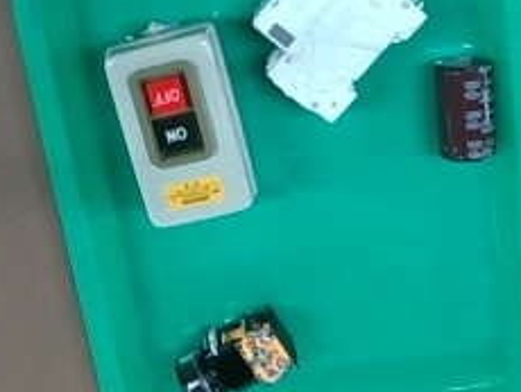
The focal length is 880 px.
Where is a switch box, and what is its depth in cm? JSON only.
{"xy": [168, 80], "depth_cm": 44.0}
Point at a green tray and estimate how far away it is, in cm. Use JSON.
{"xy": [406, 261], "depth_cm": 50.5}
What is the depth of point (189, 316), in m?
0.531
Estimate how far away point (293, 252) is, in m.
0.512
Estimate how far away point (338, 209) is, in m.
0.502
